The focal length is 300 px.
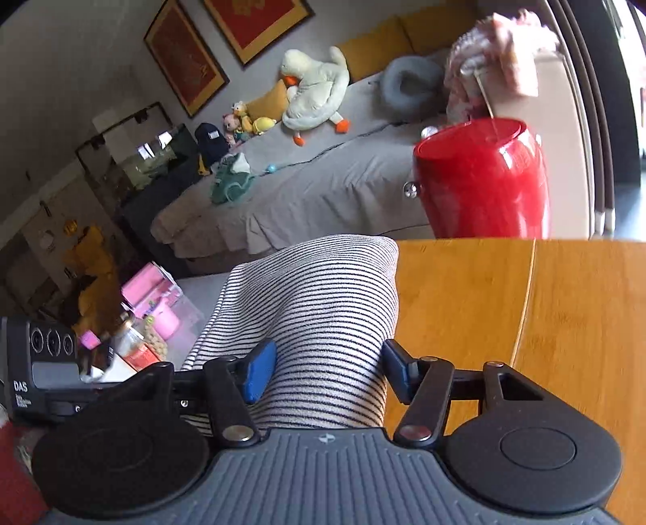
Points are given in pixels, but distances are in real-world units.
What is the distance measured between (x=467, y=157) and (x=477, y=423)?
17.84 inches

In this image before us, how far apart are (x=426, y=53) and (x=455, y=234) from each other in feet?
3.791

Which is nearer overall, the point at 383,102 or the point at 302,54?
the point at 383,102

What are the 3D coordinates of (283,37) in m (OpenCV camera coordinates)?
(-0.268, -1.461, 1.438)

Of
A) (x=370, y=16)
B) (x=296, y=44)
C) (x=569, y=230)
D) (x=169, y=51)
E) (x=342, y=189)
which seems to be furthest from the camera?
(x=169, y=51)

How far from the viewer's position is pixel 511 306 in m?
0.197

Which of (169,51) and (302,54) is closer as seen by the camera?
(302,54)

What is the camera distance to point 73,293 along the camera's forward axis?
6.164 feet

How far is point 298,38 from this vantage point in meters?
1.407

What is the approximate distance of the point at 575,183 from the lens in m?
0.540

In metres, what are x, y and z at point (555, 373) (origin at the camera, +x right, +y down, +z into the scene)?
(0.142, 0.062, 0.139)

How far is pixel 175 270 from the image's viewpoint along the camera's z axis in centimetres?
220.1

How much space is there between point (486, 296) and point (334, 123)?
1.481 meters

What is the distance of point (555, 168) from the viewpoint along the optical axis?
547mm

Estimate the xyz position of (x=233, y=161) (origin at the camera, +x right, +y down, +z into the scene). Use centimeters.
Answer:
(-65.6, -79.1, 197.1)

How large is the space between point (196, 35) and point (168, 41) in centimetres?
40.0

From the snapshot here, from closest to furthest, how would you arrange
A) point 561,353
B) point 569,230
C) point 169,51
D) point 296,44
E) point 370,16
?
1. point 561,353
2. point 569,230
3. point 370,16
4. point 296,44
5. point 169,51

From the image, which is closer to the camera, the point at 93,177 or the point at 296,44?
the point at 296,44

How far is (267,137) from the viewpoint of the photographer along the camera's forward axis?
5.914ft

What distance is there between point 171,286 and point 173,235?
1370 mm

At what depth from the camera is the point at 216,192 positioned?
6.274 feet

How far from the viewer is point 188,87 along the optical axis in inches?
81.22

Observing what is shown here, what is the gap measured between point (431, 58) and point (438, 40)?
168 mm
